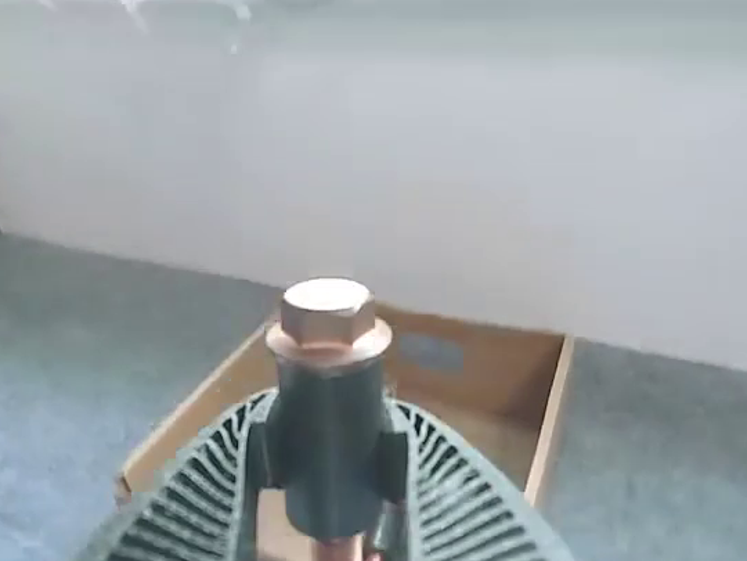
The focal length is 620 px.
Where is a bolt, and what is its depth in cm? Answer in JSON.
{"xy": [328, 317], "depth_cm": 10.7}
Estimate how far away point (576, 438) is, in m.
0.391
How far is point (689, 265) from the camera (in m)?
0.428
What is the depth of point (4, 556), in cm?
33.4
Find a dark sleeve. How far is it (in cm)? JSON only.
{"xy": [325, 453], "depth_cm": 11.0}
